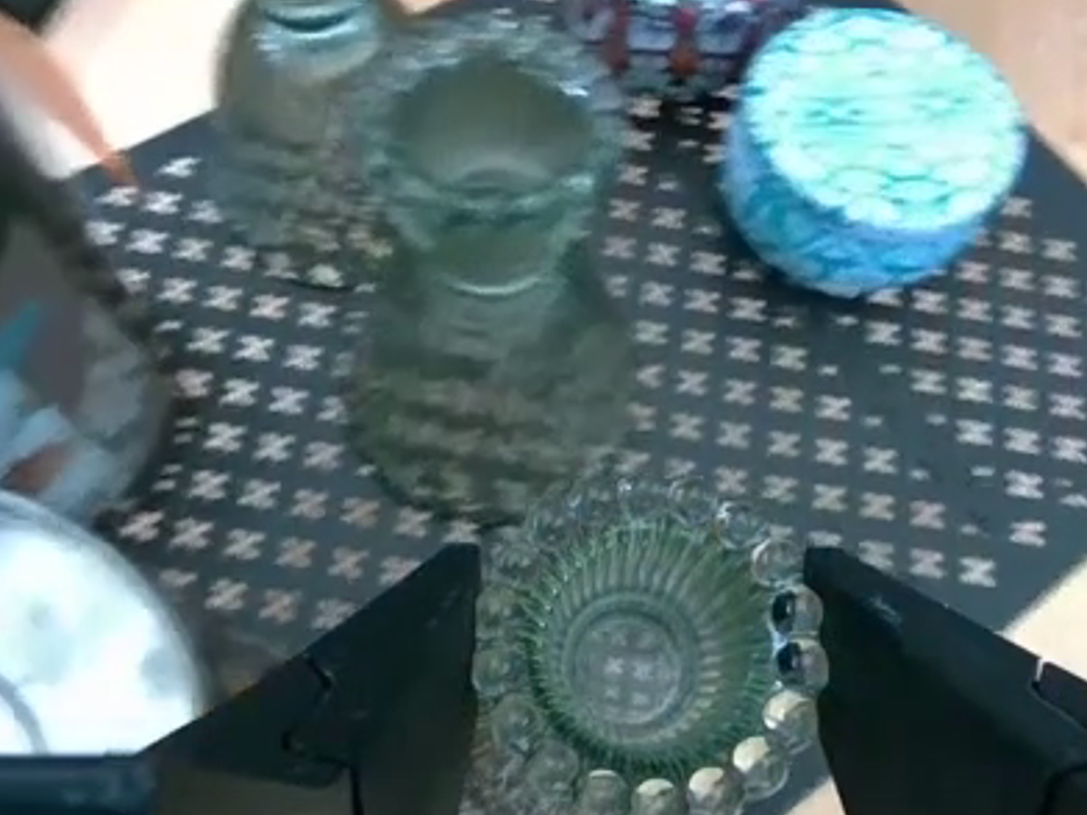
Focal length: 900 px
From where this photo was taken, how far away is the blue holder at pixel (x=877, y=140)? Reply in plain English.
The depth is 19.4 cm.
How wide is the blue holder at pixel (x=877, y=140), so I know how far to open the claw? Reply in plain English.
Just about 6.0 cm.
